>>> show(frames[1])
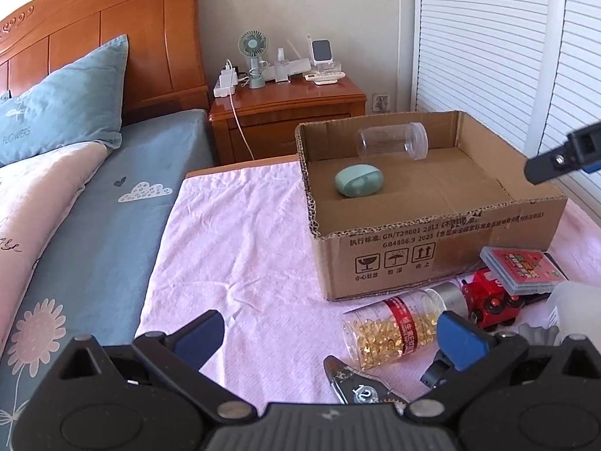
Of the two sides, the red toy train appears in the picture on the right.
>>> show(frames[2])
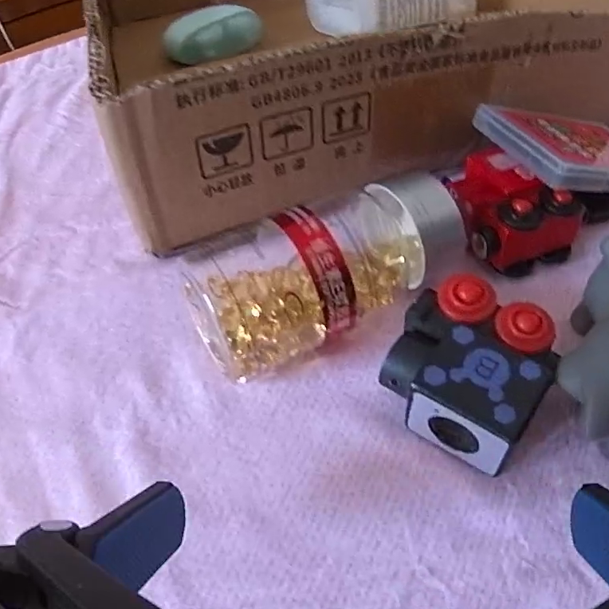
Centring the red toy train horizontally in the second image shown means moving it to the left.
